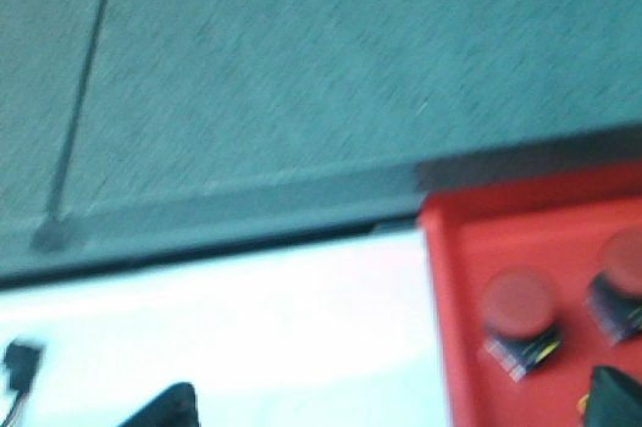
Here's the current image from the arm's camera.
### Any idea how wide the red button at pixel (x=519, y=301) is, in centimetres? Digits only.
3.6

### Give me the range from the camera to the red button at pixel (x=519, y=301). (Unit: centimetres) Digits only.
30.1

